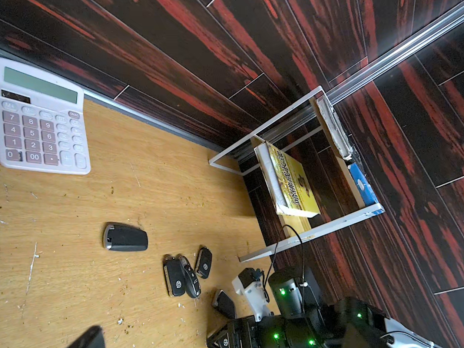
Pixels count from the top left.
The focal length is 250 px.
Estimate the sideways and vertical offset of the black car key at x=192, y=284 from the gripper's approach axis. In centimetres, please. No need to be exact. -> Move 6 cm left and 28 cm down.
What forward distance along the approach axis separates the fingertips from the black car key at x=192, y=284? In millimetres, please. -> Roughly 298 mm.
